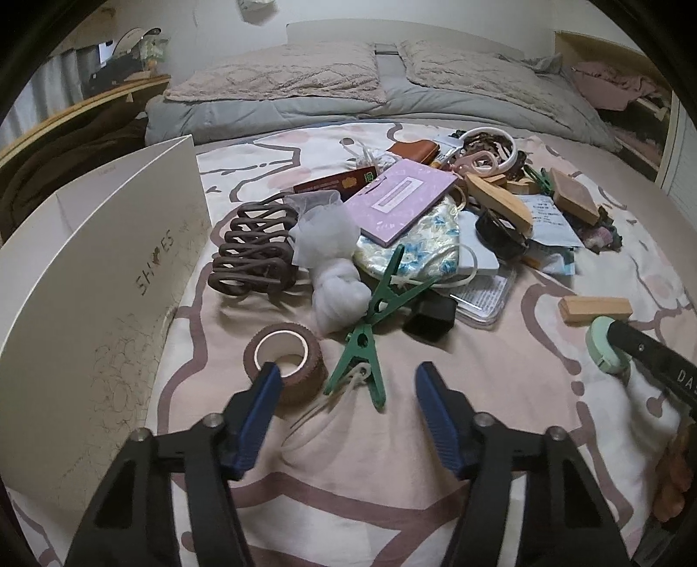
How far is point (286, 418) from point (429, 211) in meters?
0.17

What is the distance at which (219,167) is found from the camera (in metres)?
0.40

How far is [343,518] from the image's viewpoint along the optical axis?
93 mm

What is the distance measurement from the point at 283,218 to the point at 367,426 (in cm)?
14.9

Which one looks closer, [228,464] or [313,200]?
[228,464]

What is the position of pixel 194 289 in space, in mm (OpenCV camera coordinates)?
(-127, -8, 198)

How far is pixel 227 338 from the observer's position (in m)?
0.17

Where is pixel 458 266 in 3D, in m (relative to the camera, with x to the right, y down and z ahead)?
(0.077, -0.022, 0.170)

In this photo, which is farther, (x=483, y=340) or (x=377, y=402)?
(x=483, y=340)

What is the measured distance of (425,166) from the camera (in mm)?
213

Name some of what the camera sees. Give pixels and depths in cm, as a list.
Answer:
- patterned blanket (392, 457): 11.2 cm

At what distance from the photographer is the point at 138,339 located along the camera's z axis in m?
0.14

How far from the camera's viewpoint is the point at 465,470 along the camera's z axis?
0.06 m

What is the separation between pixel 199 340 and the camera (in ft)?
0.54

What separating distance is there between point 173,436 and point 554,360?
0.20m

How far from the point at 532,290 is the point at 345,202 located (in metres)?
0.17

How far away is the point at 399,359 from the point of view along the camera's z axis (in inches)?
5.86

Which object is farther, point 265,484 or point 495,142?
point 495,142
